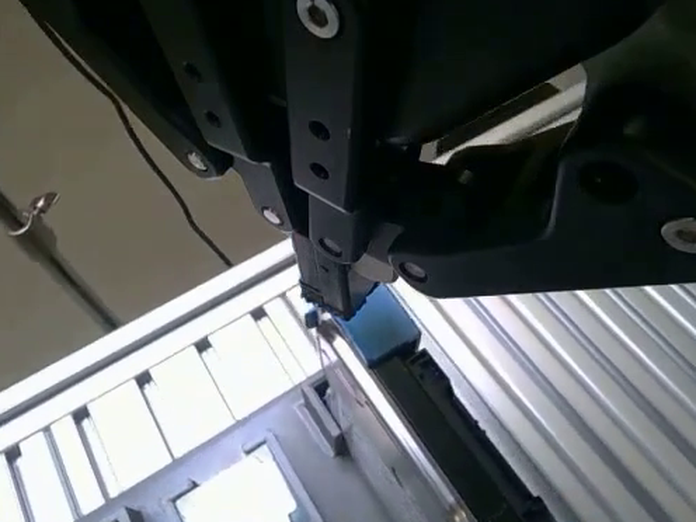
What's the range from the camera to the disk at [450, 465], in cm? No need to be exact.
roughly 16 cm
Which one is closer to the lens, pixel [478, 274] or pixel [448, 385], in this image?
pixel [478, 274]
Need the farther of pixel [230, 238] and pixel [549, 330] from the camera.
pixel [230, 238]
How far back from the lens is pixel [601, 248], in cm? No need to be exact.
roughly 8 cm
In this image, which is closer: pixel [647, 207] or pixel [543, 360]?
pixel [647, 207]
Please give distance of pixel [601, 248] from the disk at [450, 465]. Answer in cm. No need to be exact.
roughly 10 cm
